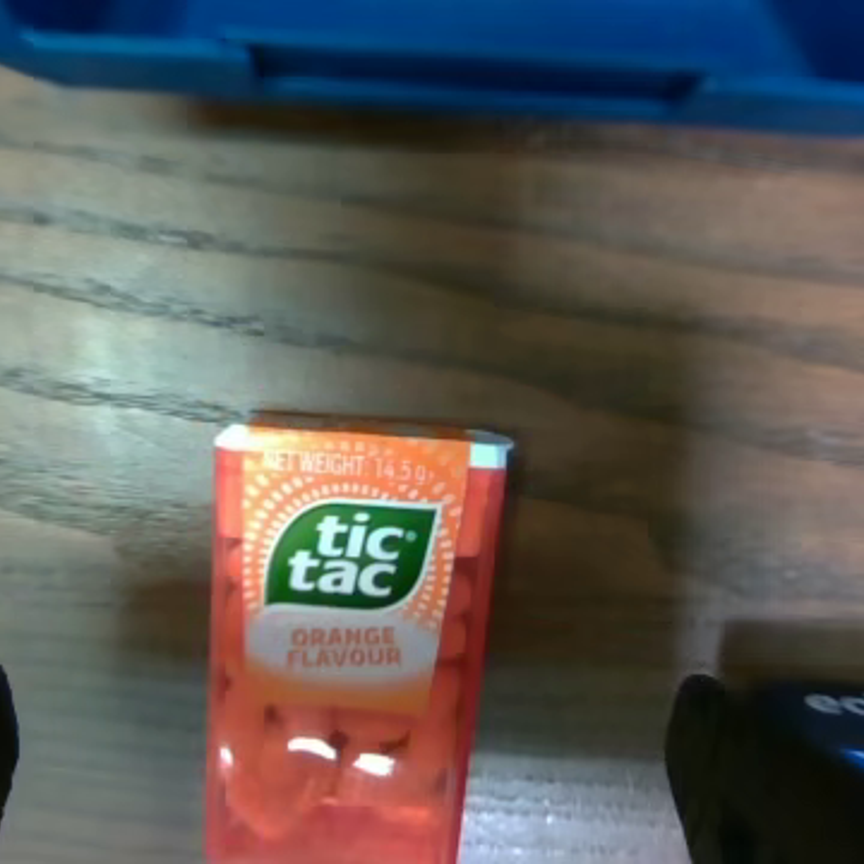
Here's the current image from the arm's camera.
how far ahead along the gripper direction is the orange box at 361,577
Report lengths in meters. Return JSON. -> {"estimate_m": 0.010}
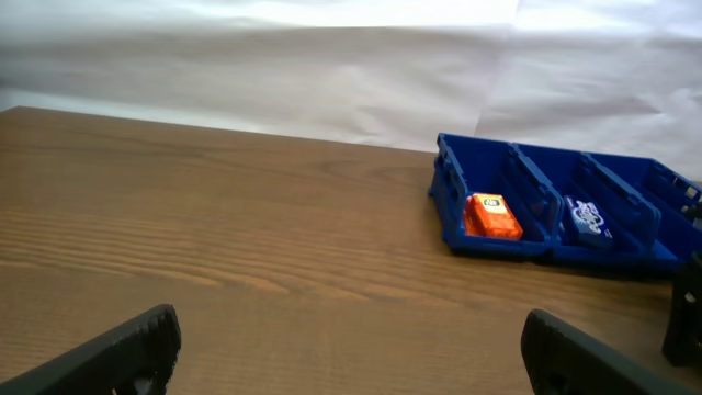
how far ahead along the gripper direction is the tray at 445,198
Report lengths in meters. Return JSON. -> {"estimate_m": 0.308}
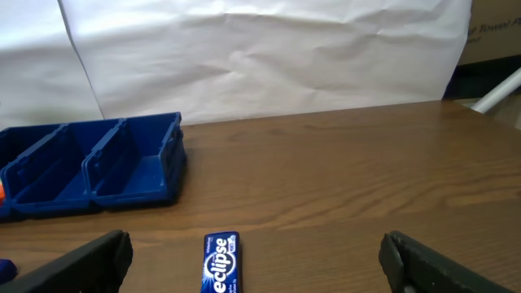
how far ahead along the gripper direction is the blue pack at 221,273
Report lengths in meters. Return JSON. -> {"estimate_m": 0.093}
